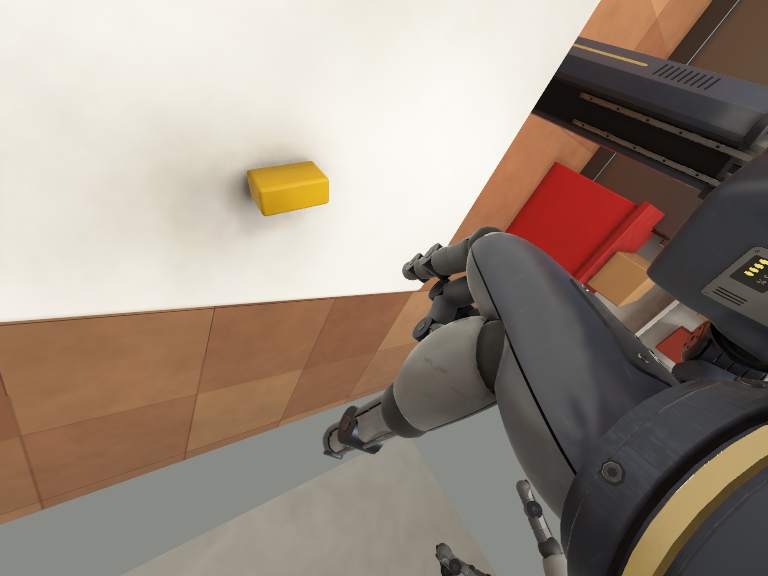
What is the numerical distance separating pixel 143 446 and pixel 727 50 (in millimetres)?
3781

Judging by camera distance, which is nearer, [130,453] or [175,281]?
[175,281]

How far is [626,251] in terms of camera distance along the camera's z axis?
2067 millimetres

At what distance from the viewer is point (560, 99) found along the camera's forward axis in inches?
28.68

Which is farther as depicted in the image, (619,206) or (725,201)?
(619,206)

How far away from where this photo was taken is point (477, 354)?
9.5 cm

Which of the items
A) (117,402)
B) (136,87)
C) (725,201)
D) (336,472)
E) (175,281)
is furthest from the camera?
(336,472)

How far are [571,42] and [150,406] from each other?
192.4 cm

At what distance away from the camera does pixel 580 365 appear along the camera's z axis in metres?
0.073

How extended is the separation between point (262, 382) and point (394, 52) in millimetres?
1927

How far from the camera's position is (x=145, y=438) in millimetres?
1640

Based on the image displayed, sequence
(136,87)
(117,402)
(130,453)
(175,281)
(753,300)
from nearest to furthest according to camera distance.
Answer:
(136,87), (175,281), (753,300), (117,402), (130,453)

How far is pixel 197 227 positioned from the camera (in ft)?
0.847

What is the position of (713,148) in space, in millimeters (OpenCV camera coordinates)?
(557, -236, 542)

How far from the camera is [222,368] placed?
5.255 feet

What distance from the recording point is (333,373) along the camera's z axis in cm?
229.2

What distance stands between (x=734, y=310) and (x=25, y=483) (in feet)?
7.995

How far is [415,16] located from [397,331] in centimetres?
222.5

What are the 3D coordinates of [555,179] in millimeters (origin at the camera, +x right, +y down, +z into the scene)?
(1070, -677, 2000)

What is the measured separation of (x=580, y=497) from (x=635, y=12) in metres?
2.273

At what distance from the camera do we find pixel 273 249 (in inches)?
12.33

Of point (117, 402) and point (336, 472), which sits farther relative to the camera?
point (336, 472)

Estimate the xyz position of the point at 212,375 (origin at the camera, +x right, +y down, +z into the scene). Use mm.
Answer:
(-854, 436, 1596)
